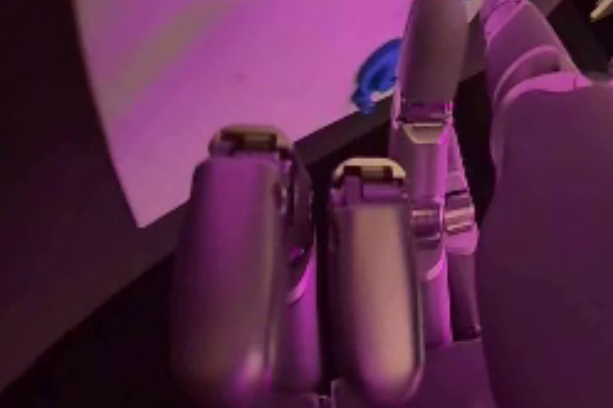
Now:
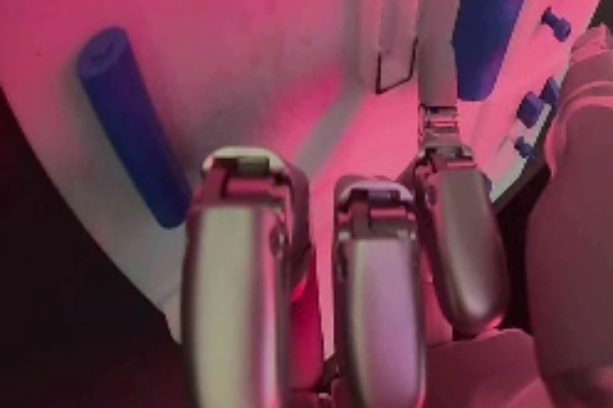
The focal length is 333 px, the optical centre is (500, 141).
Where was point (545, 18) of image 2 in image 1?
out of view
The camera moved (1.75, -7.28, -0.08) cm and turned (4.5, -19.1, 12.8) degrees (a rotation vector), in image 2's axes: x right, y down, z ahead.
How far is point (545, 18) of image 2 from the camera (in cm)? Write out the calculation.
Same point in image 1: out of view, so can't triangulate
Estimated depth ≈ 22.5 cm
